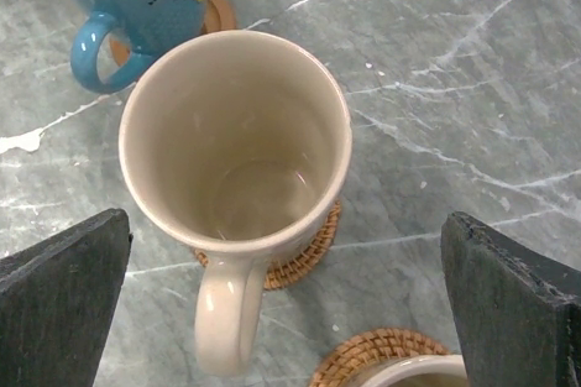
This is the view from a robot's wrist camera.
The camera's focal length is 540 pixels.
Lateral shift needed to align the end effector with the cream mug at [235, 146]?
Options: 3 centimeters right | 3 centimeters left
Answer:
3 centimeters left
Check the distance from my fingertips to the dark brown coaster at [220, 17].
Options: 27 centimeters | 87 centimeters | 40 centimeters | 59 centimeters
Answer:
27 centimeters
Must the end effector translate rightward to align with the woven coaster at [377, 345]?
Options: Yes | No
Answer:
Yes
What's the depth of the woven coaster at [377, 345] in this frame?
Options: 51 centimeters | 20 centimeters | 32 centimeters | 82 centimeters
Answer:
32 centimeters
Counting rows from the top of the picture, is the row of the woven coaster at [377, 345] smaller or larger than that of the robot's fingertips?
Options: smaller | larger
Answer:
larger
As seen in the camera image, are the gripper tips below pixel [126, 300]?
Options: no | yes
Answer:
no
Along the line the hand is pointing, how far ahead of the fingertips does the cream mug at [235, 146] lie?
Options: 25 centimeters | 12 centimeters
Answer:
12 centimeters
